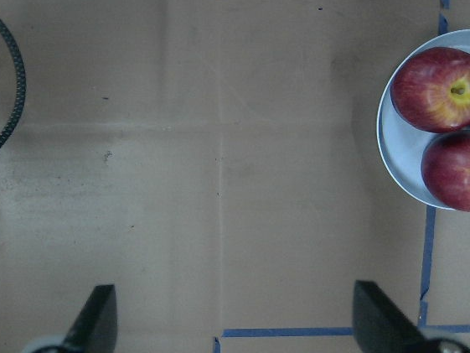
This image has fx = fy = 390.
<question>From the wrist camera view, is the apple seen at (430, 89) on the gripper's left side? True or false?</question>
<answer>false</answer>
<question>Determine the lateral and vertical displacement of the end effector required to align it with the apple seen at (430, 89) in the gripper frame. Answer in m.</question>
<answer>You'd move 0.185 m right and 0.096 m up.</answer>
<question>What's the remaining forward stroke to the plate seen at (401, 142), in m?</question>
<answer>0.249 m forward.</answer>
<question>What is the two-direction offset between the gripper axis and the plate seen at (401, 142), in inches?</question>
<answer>Move the gripper 7.6 in right and 1.8 in up.</answer>
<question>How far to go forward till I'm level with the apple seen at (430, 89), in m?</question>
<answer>Around 0.187 m to go.</answer>
